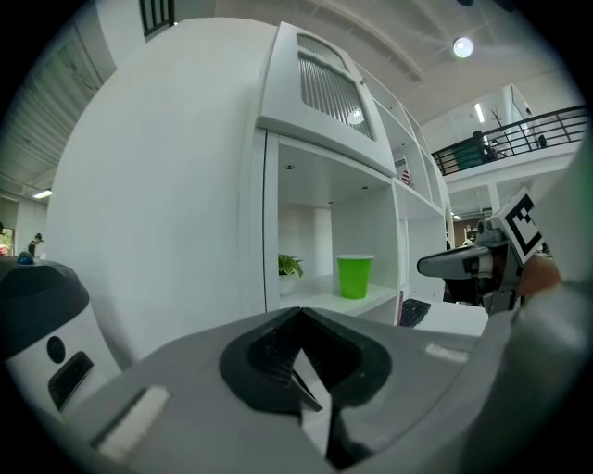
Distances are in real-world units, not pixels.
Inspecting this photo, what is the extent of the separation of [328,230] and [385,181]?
313 mm

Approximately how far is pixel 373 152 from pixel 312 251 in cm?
37.2

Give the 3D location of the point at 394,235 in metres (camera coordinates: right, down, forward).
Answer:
(0.201, -0.006, 0.259)

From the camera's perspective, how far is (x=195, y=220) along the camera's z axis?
27.9 centimetres

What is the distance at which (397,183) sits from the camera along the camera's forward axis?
0.934 ft

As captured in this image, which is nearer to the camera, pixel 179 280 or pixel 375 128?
pixel 375 128

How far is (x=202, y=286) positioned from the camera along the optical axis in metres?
0.279

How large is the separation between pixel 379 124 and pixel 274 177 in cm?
32.1

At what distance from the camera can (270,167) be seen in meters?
0.144

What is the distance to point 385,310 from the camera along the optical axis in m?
0.266

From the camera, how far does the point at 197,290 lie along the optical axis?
0.278 metres

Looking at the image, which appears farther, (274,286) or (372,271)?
(372,271)

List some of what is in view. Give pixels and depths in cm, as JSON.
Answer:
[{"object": "cup", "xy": [352, 277], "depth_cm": 22.6}]

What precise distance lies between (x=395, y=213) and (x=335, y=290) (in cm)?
20.8

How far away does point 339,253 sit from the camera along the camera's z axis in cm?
41.5

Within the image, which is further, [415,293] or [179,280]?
[415,293]

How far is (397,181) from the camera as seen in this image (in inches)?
11.27

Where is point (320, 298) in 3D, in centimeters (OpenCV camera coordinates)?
(4.1, 11.3, 24.7)
